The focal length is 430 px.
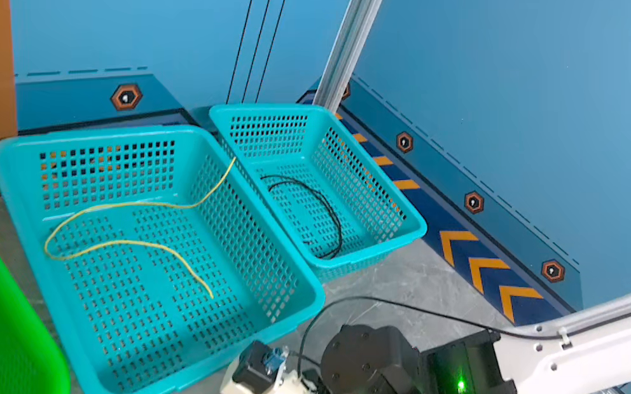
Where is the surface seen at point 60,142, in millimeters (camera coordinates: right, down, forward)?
(-308, -64, 590)

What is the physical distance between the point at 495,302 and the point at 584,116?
0.399 m

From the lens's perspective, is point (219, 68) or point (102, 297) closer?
point (102, 297)

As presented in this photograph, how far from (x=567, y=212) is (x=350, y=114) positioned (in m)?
0.515

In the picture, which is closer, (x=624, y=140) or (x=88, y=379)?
(x=88, y=379)

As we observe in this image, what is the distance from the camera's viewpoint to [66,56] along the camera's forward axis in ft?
1.968

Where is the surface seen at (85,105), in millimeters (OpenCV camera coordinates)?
(-314, -121, 663)

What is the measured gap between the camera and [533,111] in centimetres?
71.1

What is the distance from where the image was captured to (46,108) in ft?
2.059

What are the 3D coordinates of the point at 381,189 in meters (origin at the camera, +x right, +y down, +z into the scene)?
(0.129, -0.014, 0.795)

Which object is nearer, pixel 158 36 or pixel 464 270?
pixel 158 36

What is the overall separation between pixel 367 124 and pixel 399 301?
0.414 m

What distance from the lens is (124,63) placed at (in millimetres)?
657

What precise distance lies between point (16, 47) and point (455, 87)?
0.663 meters

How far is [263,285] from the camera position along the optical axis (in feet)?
1.986

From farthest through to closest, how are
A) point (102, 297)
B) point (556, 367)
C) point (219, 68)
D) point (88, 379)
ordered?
point (219, 68)
point (102, 297)
point (88, 379)
point (556, 367)

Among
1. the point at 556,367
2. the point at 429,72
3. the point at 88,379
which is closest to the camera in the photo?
the point at 556,367

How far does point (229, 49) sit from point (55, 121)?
0.897 feet

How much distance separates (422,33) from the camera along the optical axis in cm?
82.8

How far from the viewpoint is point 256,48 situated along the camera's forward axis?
79.6cm

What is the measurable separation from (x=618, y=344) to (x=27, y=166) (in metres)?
0.660

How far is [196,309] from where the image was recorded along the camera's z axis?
1.940 feet

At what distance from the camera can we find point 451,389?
13.88 inches
